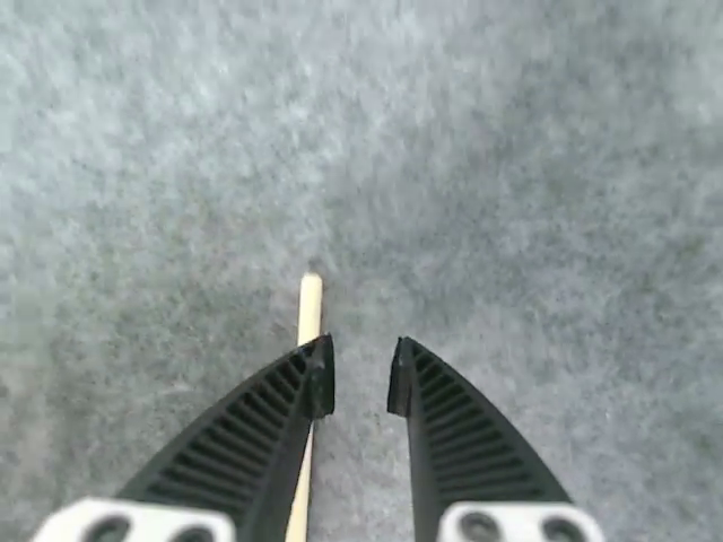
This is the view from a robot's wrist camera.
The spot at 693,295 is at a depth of 131 mm.
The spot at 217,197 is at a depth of 150 mm.
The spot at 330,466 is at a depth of 150 mm.
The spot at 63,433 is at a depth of 164 mm.
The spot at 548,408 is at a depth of 139 mm.
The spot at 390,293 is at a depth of 144 mm.
